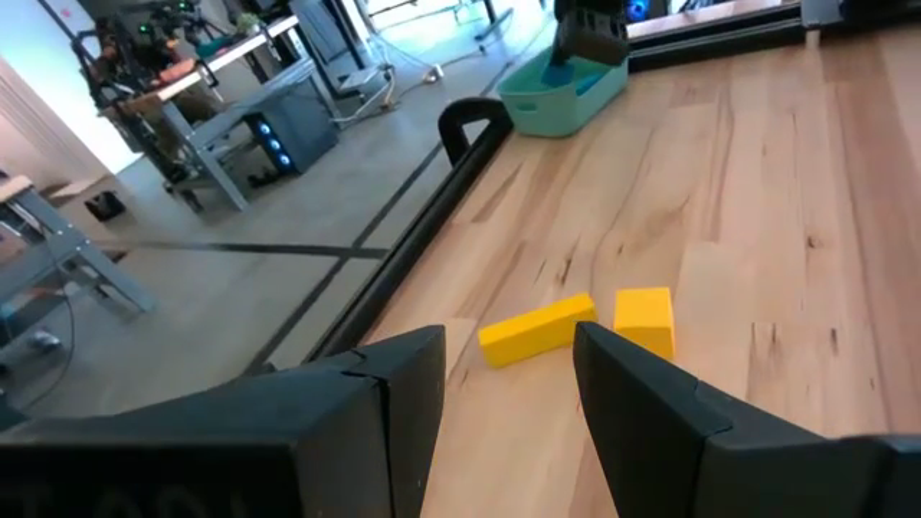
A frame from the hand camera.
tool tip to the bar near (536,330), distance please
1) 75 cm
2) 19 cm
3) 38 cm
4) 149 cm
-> 2
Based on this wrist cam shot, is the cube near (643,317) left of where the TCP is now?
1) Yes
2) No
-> 2
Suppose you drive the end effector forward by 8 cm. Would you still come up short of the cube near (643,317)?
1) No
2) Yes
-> 2
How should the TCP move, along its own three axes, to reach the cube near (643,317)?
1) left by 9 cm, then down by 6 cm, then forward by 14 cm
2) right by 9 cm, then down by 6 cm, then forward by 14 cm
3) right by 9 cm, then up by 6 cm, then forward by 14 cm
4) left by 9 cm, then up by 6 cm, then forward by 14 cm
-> 2
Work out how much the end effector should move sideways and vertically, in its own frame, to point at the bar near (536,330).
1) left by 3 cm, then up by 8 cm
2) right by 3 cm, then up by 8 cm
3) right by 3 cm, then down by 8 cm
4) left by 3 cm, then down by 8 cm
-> 3
